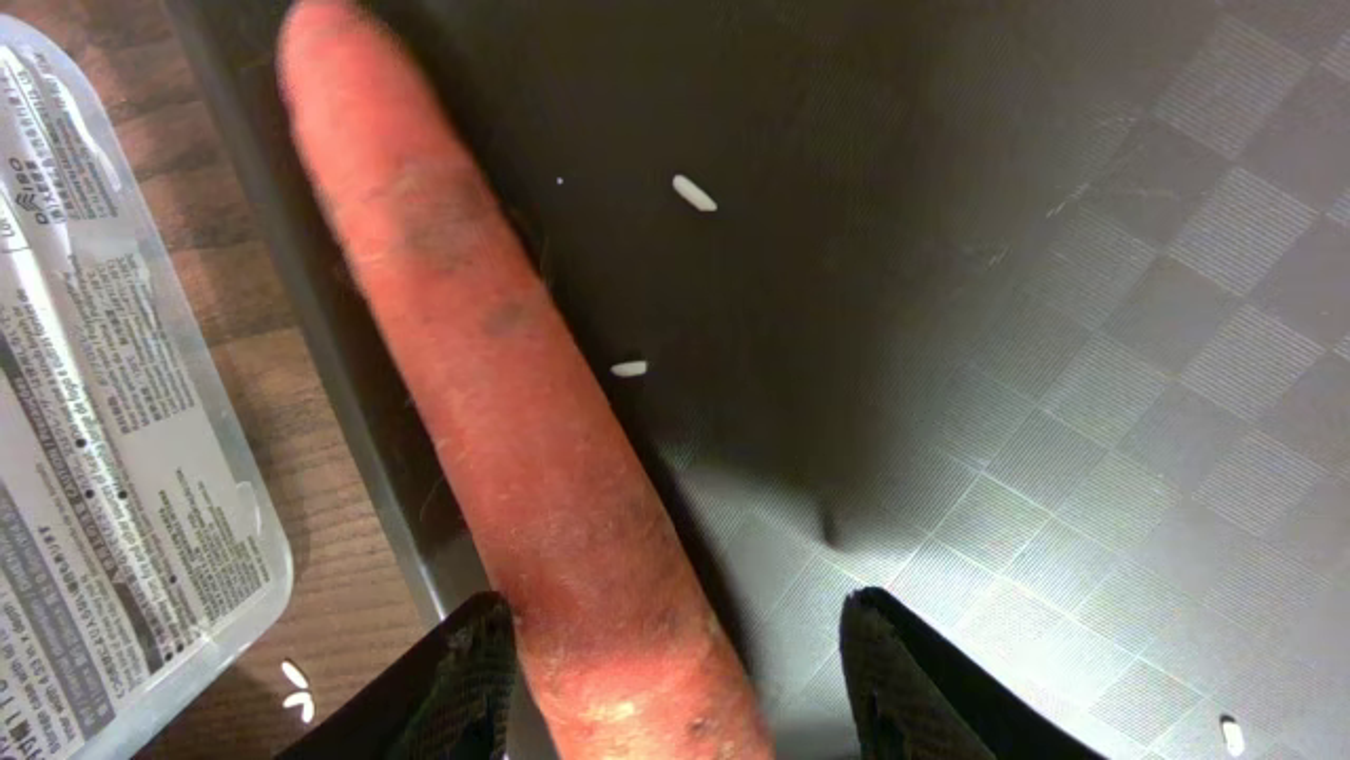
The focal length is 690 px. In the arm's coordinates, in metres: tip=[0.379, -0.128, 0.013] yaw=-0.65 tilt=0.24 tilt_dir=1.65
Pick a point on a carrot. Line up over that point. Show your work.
Carrot: pixel (640, 687)
Where the gripper would land: (673, 622)
Offset right in the picture ≈ -0.004 m
Offset up in the picture ≈ -0.005 m
Picture right, in the arm's axes = (cos(yaw), sin(yaw)) = (cos(-0.65), sin(-0.65)) = (0.796, -0.605)
Picture up, in the arm's axes = (-sin(yaw), cos(yaw)) = (0.605, 0.796)
Move = offset right × picture right + offset up × picture up = -0.004 × (0.796, -0.605) + (-0.005) × (0.605, 0.796) = (-0.006, -0.002) m
Target = tip + move = (0.379, -0.128) + (-0.006, -0.002) = (0.373, -0.130) m
Distance to move = √((-0.006)² + (-0.002)²) = 0.006 m
Lined up before moving (within 0.02 m)? 0.006 < 0.02, so yes
